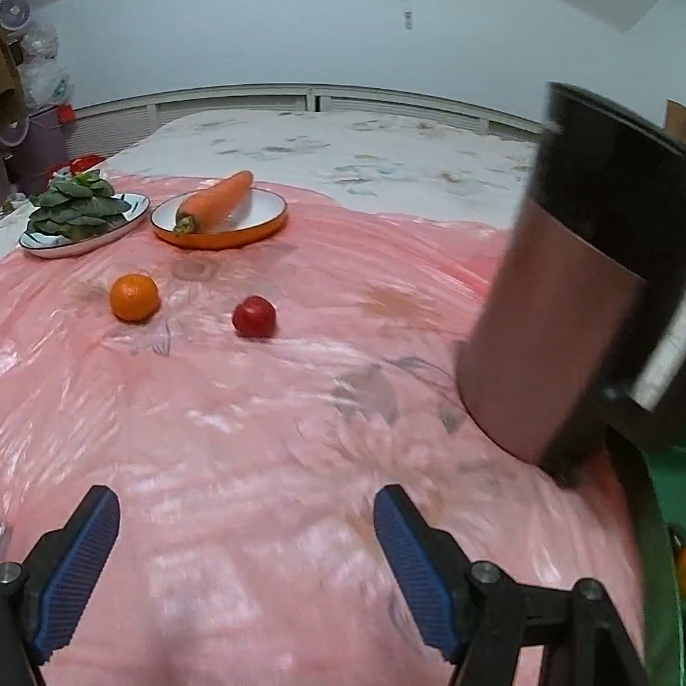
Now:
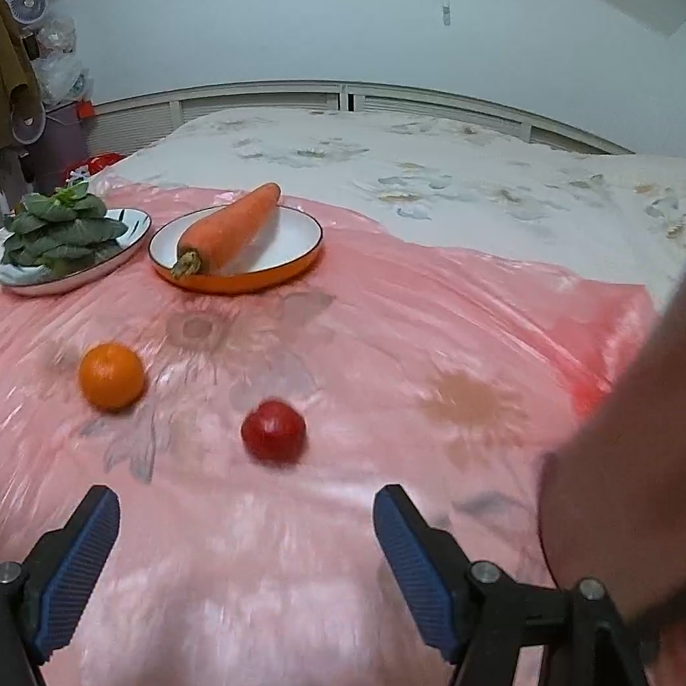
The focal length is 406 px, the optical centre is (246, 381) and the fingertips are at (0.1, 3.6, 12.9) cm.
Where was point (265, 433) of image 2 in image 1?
[249, 315]
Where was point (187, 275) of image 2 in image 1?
[184, 234]
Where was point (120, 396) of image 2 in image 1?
[142, 308]
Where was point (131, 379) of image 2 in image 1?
[150, 295]
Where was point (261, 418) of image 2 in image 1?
[246, 307]
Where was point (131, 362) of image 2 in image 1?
[150, 285]
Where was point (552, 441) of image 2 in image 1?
[463, 333]
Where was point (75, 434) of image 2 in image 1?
[108, 336]
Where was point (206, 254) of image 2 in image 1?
[199, 219]
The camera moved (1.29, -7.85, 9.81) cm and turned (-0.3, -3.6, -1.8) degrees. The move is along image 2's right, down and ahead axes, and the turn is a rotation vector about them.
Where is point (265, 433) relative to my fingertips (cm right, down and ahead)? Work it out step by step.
In image 1: (249, 315)
Lens distortion: small
With the camera's turn undone = (249, 315) rotated by (0.3, 3.6, 1.8) degrees = (277, 313)
Shift in y = 313 - 433 = -120 px
Pixels from centre = 313 - 381 = -68 px
Depth = (focal length × move down - pixels from centre × move ahead) / shift = (406 × (-7.85) - (-68) × 9.81) / (-120) = (-3187.1 - (-667.08)) / (-120) = -2520.02 / (-120) = 21.0 cm
Right of the camera = (x - centre x) × depth / focal length = (265 - 246) × 21.0 / 406 = 1.0 cm
Down from the camera = (y - centre y) × depth / focal length = (433 - 381) × 21.0 / 406 = 2.7 cm
Offset = (right, down, depth) - fingertips = (1.0, 2.7, 21.0) - (0.1, 3.6, 12.9) = (0.9, -0.9, 8.1) cm
Would closing now pinch that exact spot? no
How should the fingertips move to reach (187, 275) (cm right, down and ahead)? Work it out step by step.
In image 1: (184, 234)
Lens distortion: too large to triangulate
Estimated depth ≈ 32.3 cm
Right of the camera ≈ -4.9 cm
Down from the camera ≈ -8.7 cm
Offset = (right, down, depth) - fingertips = (-4.9, -8.7, 32.3) - (0.1, 3.6, 12.9) = (-5.0, -12.3, 19.4) cm
Would closing now pinch that exact spot? no
